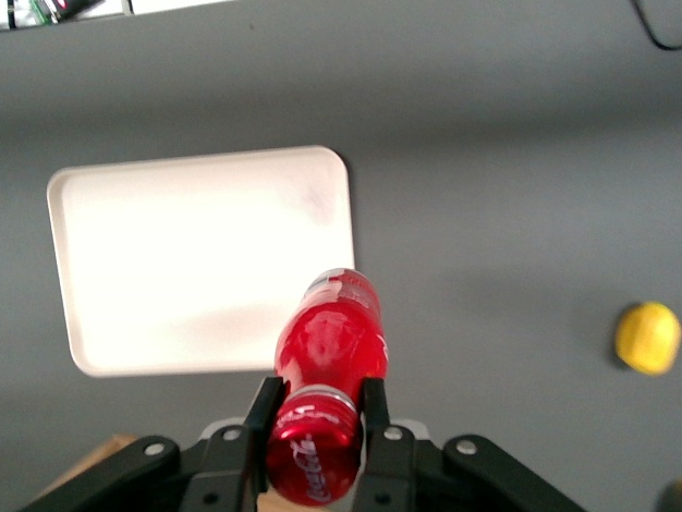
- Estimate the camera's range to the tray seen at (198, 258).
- ~52.8 cm
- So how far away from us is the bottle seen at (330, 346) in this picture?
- ~17.0 cm
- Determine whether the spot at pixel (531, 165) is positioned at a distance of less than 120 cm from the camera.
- yes
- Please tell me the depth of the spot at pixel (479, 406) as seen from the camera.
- ~53.3 cm
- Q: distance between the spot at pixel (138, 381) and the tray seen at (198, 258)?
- ~18.8 cm
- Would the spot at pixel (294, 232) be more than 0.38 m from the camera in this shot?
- yes
